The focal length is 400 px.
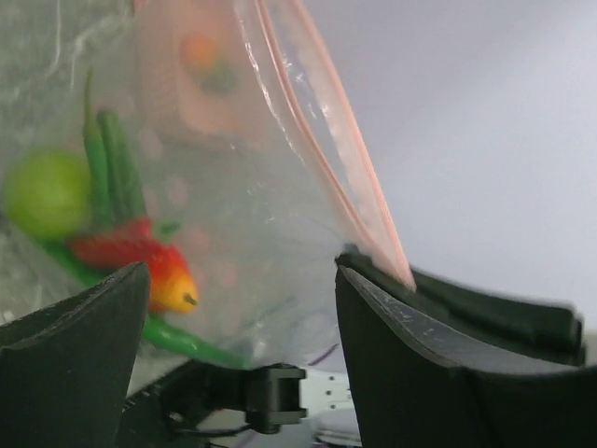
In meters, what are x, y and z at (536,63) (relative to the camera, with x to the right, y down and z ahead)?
(0.330, -0.223, 0.592)

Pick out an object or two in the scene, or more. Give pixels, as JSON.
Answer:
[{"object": "red chili", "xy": [131, 252]}, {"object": "green cucumber", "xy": [117, 173]}, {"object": "green apple", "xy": [47, 194]}]

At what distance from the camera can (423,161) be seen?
678mm

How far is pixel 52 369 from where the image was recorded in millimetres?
75

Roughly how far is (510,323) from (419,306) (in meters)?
0.05

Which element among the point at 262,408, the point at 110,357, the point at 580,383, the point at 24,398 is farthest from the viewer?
the point at 262,408

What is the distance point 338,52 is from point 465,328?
2.035ft

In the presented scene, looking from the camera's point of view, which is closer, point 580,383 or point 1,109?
point 580,383

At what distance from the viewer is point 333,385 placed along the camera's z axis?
1.699 ft

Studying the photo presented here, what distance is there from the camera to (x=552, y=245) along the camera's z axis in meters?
0.61

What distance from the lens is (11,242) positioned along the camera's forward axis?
0.37m

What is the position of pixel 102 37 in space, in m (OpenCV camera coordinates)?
(-0.258, -0.245, 0.505)

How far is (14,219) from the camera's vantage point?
1.229 ft

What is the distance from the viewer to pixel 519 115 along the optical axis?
60.9 centimetres

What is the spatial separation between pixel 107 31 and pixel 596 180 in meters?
0.69

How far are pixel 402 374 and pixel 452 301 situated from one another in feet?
0.50

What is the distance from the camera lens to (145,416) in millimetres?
471

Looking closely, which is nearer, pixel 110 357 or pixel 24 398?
pixel 24 398
